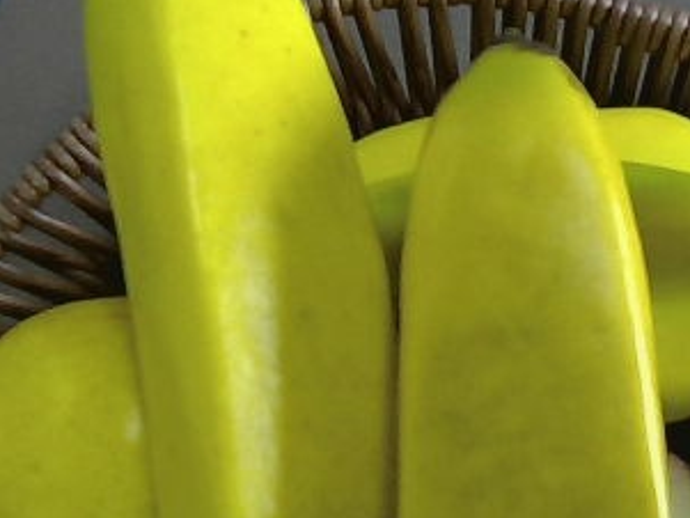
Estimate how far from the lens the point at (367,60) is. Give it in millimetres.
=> 225 mm
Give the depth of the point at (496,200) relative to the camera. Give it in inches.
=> 5.8 in
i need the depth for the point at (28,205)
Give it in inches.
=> 8.7 in
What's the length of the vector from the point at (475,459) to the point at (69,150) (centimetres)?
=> 11.7 cm
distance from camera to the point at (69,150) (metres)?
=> 0.220 m
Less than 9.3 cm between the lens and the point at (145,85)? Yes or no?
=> No
